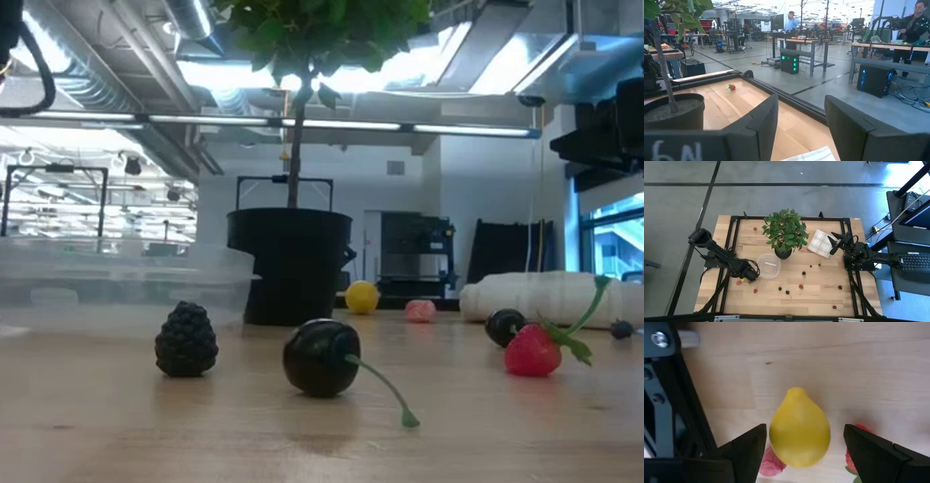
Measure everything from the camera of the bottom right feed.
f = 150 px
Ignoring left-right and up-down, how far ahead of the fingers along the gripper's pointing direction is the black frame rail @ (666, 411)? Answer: Along where the gripper points, the separation between its tips and the black frame rail @ (666, 411) is 1.2 centimeters.
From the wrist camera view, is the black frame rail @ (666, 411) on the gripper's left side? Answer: yes
